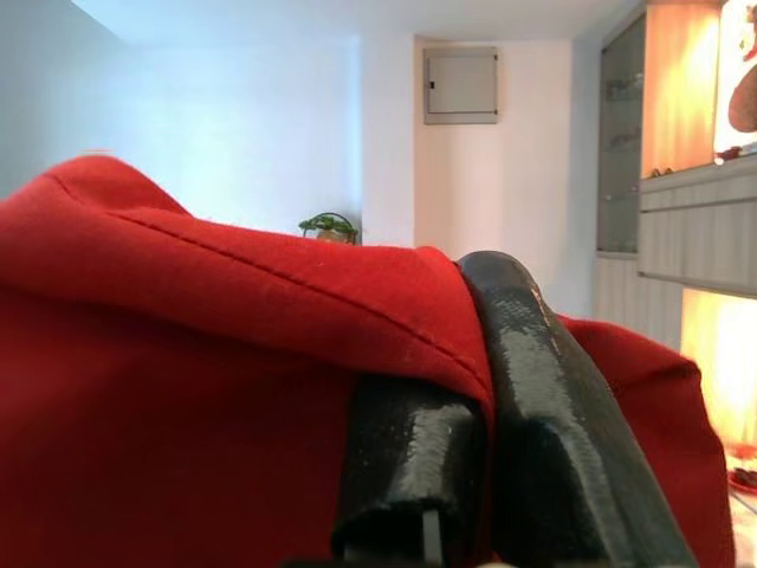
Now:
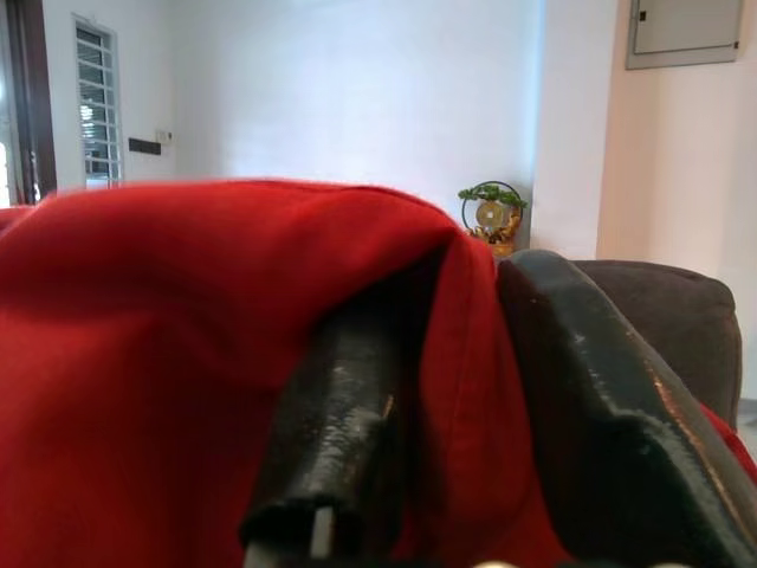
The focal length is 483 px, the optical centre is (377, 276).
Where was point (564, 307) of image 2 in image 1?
on the gripper
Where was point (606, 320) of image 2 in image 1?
on the gripper
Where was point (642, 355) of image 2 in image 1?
on the gripper
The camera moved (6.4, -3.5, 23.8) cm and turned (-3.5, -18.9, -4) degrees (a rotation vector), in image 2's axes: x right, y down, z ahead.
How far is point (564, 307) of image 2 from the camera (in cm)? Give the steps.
Same point in image 1: it moves with the camera, so can't triangulate
Depth ≈ 6.6 cm
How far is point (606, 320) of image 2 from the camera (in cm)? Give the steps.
Same point in image 1: it moves with the camera, so can't triangulate
Depth ≈ 6.3 cm
